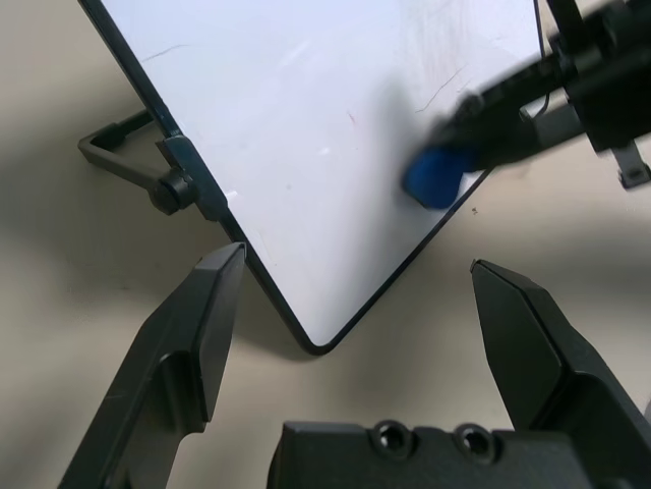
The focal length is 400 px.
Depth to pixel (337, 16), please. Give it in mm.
It's about 169 mm away.
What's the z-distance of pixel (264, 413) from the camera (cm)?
18.0 cm.
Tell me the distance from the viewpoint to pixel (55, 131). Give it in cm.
Approximately 20.0 cm.
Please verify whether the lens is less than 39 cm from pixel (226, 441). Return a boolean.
True
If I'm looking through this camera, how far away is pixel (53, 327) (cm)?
The camera is 16.7 cm from pixel (53, 327).
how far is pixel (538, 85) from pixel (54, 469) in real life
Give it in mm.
My estimate is 259 mm.
